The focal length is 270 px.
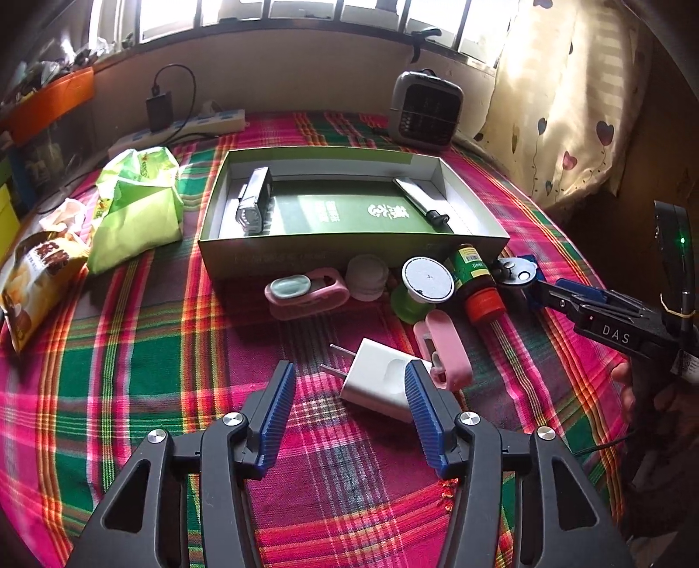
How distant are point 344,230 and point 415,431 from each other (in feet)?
0.524

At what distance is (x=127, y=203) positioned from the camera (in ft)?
0.451

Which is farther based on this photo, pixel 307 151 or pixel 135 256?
pixel 307 151

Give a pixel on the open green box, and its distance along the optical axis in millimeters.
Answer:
(350, 249), 173 millimeters

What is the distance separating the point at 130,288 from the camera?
0.153m

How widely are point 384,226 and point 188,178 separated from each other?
0.226 meters

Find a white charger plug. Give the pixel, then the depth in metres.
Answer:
(380, 380), 0.125 metres

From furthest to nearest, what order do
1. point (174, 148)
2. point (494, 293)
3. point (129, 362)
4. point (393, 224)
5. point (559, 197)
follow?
point (559, 197) → point (174, 148) → point (393, 224) → point (494, 293) → point (129, 362)

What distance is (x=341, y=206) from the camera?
0.784 ft

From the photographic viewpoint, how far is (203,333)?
145mm

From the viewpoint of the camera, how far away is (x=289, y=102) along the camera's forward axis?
1.452 feet

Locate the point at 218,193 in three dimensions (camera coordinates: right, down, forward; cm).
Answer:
(-10.6, -8.5, 19.0)

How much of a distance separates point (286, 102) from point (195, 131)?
8.52 inches

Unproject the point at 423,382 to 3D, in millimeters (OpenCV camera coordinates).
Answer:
(30, 33, 99)

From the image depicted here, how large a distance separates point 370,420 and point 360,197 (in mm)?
205

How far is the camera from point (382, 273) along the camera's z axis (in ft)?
0.563

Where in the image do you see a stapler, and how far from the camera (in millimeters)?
(256, 201), 182 millimeters

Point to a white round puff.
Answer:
(369, 271)

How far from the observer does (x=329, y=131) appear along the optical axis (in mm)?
387

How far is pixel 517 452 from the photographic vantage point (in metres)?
0.061

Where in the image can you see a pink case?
(306,293)

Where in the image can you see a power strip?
(191, 127)

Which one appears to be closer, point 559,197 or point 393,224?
point 393,224
